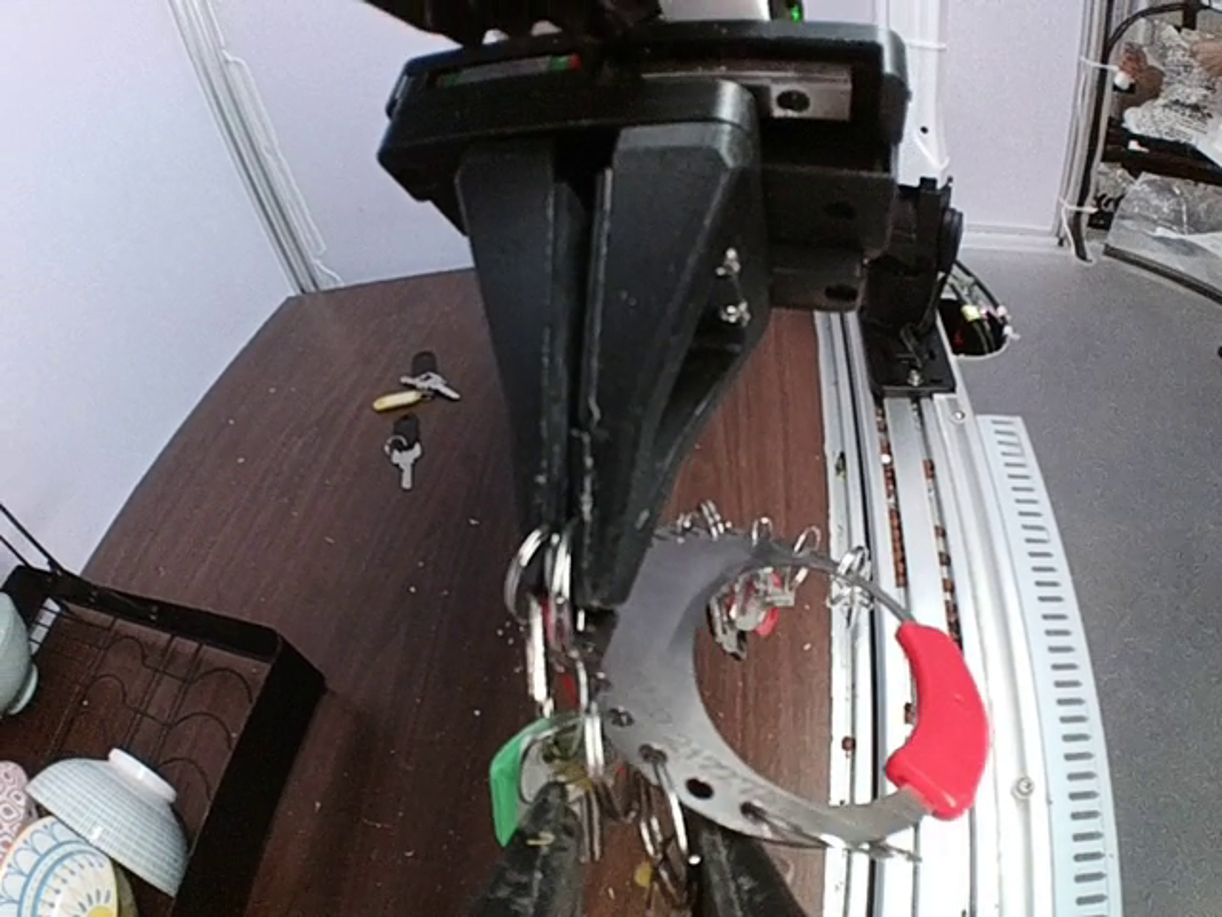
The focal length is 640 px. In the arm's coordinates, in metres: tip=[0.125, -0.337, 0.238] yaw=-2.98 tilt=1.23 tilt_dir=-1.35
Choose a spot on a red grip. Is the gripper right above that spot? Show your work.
Red grip: at (940, 765)
Going straight down, the gripper lands at: (635, 806)
Offset right in the picture ~ 0.052 m
Offset up in the picture ~ 0.002 m
Picture right, in the arm's axes = (cos(yaw), sin(yaw)) = (cos(-2.98), sin(-2.98)) = (-0.987, -0.161)
Picture up, in the arm's axes = (-sin(yaw), cos(yaw)) = (0.161, -0.987)
Move = offset right * picture right + offset up * picture up = 0.052 * (-0.987, -0.161) + 0.002 * (0.161, -0.987) = (-0.051, -0.010) m
New position = tip + move = (0.125, -0.337) + (-0.051, -0.010) = (0.074, -0.347) m
Distance to move = sqrt((-0.051)**2 + (-0.010)**2) = 0.052 m
Lined up (within 0.02 m)? 0.052 >= 0.02, so no
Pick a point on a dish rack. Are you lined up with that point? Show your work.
Dish rack: at (201, 692)
Going straight down, the gripper lands at: (635, 806)
Offset right in the picture ~ -0.336 m
Offset up in the picture ~ 0.119 m
Picture right, in the arm's axes = (cos(yaw), sin(yaw)) = (cos(-2.98), sin(-2.98)) = (-0.987, -0.161)
Picture up, in the arm's axes = (-sin(yaw), cos(yaw)) = (0.161, -0.987)
Move = offset right * picture right + offset up * picture up = -0.336 * (-0.987, -0.161) + 0.119 * (0.161, -0.987) = (0.351, -0.063) m
New position = tip + move = (0.125, -0.337) + (0.351, -0.063) = (0.476, -0.400) m
Distance to move = sqrt(0.351**2 + (-0.063)**2) = 0.357 m
Lined up (within 0.02 m)? 0.357 >= 0.02, so no
